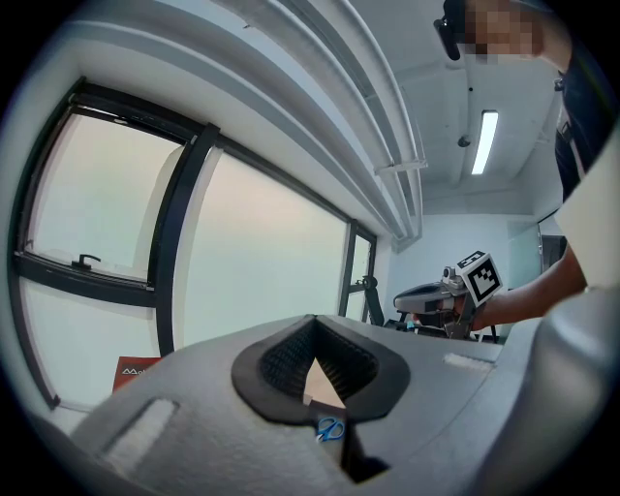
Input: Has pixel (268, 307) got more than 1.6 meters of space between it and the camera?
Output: no
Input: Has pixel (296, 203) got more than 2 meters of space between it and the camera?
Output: no
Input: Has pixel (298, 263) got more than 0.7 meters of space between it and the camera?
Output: yes
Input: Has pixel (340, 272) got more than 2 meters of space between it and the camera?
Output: no
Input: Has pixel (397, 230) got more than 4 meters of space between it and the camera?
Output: no
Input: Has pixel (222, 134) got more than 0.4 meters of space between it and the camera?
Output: yes
